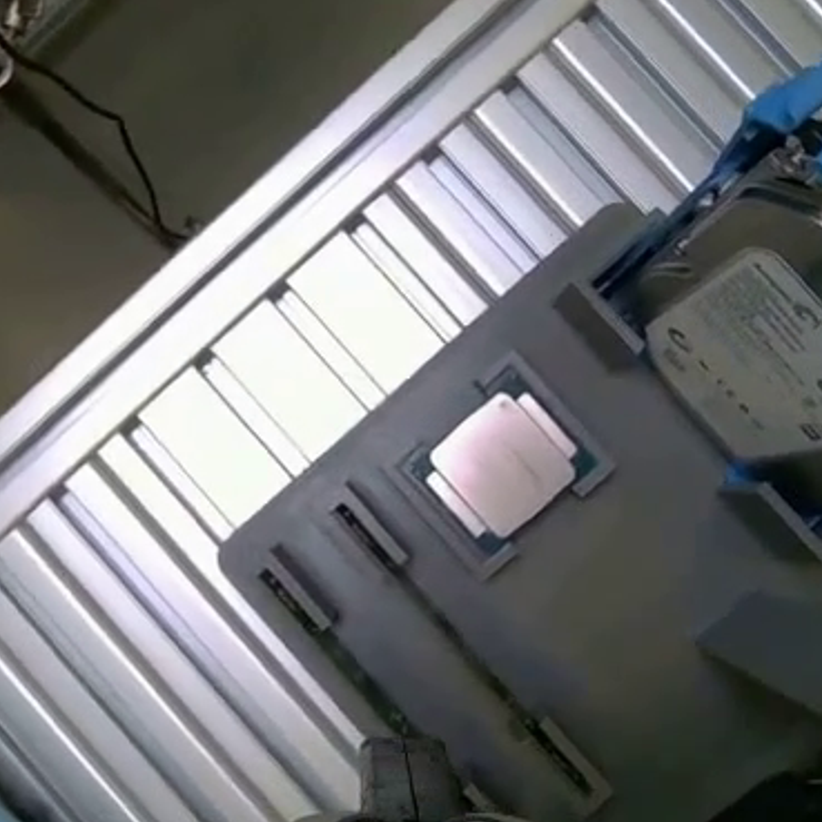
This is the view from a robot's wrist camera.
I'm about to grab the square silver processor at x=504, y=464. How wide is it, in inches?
1.9 inches wide.

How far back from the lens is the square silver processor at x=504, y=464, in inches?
It's 12.5 inches away.

